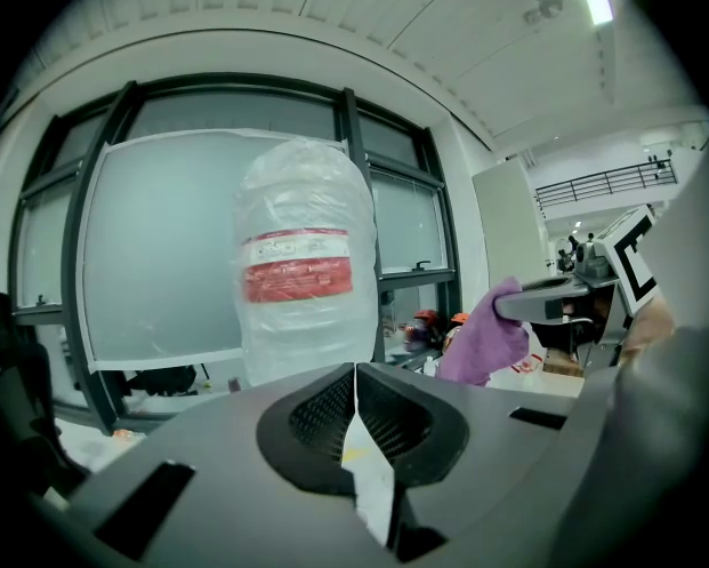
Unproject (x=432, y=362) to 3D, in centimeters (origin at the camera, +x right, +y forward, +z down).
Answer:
(45.0, 90.6, 46.0)

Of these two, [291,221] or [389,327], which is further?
[389,327]

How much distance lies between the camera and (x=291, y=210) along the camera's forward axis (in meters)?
0.21

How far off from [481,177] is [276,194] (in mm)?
1568

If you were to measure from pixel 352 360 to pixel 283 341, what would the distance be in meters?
0.11

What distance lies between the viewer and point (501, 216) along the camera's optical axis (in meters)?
0.97

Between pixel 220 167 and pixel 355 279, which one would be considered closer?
pixel 355 279

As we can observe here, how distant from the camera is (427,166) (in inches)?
54.12

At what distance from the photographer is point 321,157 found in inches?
8.17

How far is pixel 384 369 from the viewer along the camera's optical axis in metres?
0.10

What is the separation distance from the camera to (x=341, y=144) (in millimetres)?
943

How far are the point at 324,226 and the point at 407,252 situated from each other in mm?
1059

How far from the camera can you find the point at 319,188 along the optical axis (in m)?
0.21

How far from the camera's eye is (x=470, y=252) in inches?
48.10

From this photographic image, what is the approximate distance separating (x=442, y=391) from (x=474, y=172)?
1.81 m

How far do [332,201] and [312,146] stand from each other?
0.295ft

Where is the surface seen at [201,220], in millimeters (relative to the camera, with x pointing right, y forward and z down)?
(-706, 609, -292)

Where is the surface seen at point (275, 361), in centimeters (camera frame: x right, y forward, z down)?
(-11.2, 22.3, 11.2)

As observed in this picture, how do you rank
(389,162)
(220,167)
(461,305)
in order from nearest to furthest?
1. (220,167)
2. (389,162)
3. (461,305)

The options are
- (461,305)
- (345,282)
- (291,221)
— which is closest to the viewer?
(291,221)

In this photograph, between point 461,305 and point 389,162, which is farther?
point 461,305

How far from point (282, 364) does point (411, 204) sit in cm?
136.5

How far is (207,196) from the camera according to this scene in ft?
2.01
